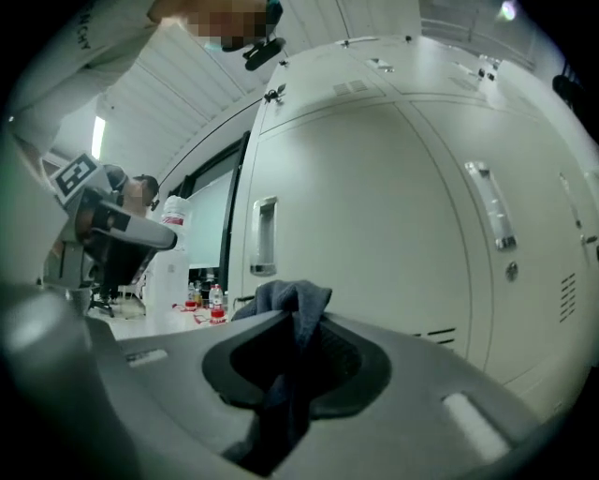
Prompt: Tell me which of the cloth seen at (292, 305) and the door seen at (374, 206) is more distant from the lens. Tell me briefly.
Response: The door lies farther out.

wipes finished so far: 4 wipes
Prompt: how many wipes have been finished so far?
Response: 4 wipes

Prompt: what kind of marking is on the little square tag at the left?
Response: a black and white blocky square pattern

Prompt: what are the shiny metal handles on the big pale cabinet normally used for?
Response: pulling the doors open

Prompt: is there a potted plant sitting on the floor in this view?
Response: no, there's no potted plant in view.

